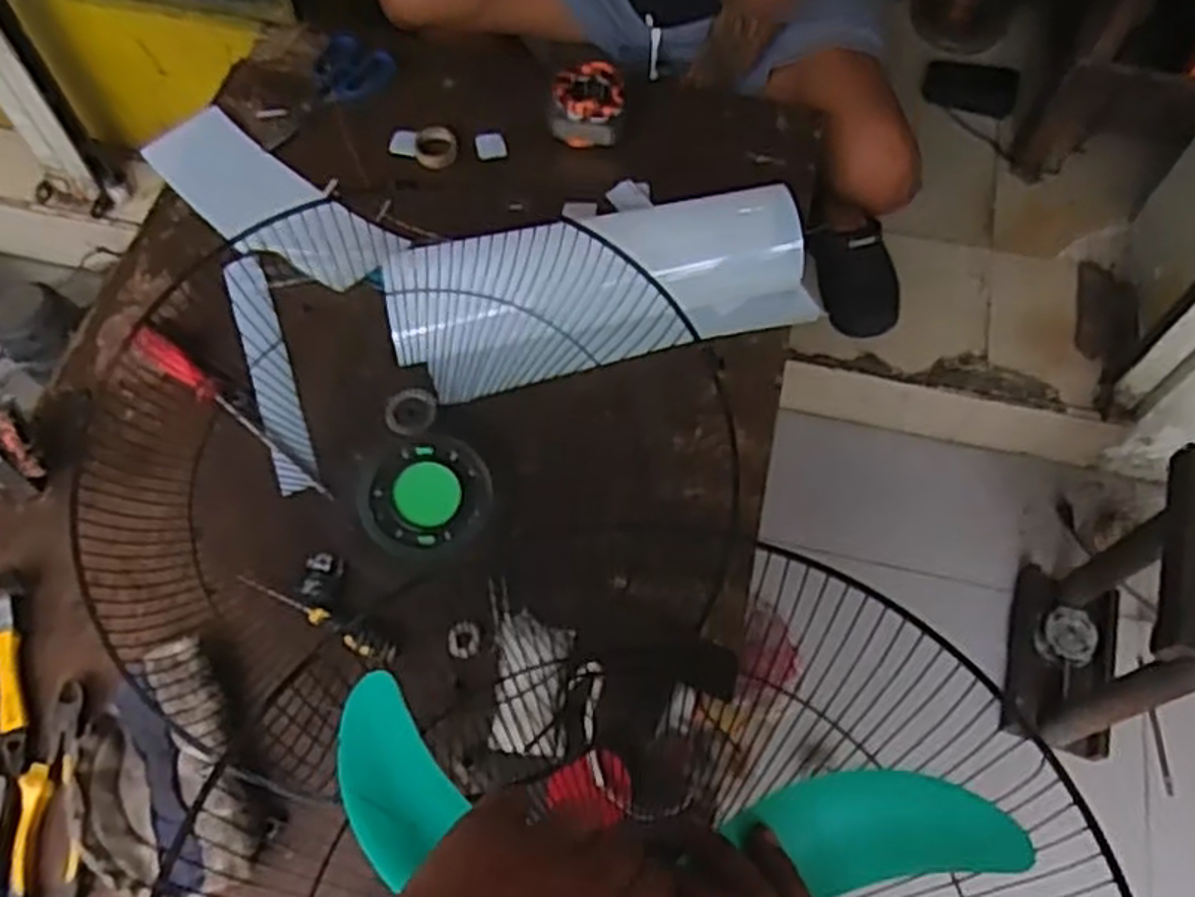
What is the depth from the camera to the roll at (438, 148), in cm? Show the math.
Edges: (436, 125), (436, 170)
Real size parallel to the image plane ≈ 4.6 cm
Size in the image = 170 − 125 = 45 px
Focal length ≈ 950 px
Depth = focal length × real size / size in the image = 950 × 4.6 / 45 = 97.1 cm
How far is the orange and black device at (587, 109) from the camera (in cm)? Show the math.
Edges: (587, 61), (586, 148)
Real size parallel to the image plane ≈ 9.0 cm
Size in the image = √((587 − 586)² + (148 − 61)²) = 87 px
Depth = focal length × real size / size in the image = 950 × 9.0 / 87 = 98.3 cm
